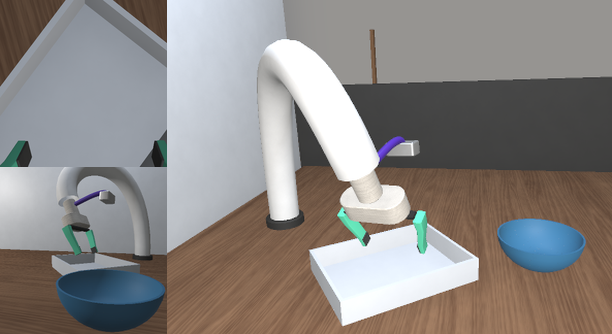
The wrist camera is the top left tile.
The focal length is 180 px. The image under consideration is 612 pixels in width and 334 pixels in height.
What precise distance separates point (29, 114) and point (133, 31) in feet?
0.481

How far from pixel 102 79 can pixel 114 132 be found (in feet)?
0.213

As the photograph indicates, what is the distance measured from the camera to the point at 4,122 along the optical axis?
8.12 inches

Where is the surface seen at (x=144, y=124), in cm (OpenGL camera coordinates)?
(7.3, -4.9, -20.4)

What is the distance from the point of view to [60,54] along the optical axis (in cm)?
20.4

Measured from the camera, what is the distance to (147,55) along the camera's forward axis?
0.666 ft

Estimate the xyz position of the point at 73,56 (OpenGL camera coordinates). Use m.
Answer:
(-0.011, 0.032, -0.204)

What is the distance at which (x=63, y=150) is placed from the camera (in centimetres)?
20.6

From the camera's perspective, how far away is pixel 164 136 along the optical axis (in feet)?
0.652

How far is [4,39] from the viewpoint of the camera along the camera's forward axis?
208mm

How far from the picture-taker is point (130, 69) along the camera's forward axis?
0.667 ft

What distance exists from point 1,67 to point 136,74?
0.156 meters

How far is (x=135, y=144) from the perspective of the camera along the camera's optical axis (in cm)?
20.5

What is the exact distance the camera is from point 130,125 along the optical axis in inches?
8.05

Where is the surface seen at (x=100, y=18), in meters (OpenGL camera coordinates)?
(0.020, 0.075, -0.203)

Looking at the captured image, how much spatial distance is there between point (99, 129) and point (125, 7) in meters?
0.148
